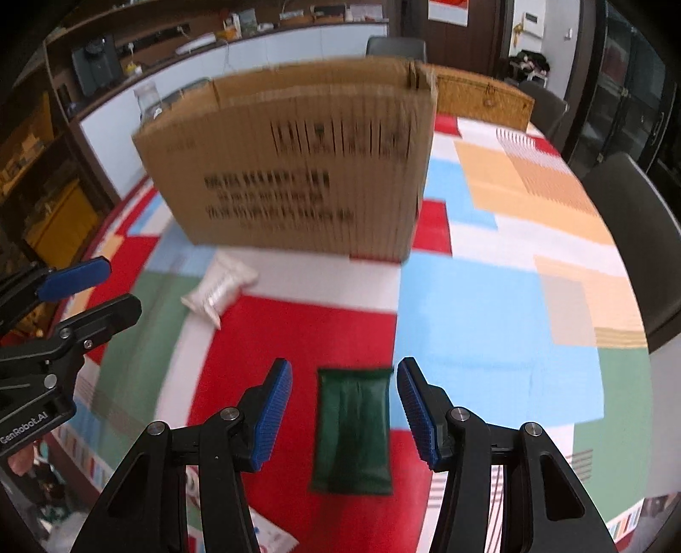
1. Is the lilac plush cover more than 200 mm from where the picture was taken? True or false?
Not in this picture.
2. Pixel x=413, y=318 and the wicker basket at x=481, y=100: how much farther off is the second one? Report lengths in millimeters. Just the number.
174
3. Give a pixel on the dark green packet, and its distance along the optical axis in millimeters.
x=353, y=430, 155 mm
